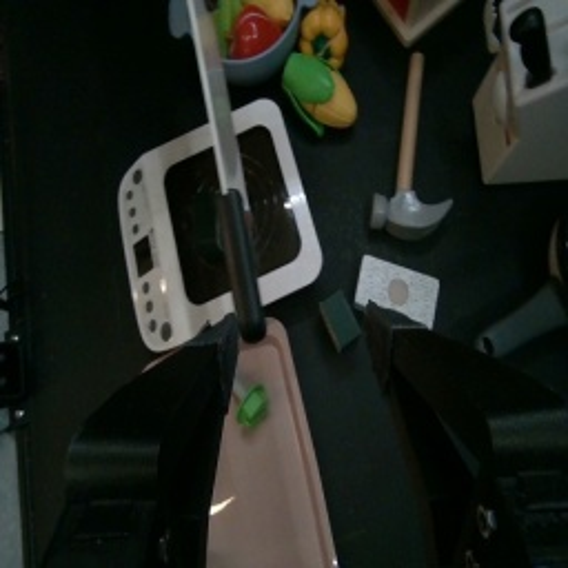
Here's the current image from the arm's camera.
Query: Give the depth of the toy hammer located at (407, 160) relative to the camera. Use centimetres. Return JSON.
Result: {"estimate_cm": 34.9}
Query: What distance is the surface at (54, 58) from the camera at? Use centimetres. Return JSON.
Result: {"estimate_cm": 43.8}
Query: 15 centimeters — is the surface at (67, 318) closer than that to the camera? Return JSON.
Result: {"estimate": false}
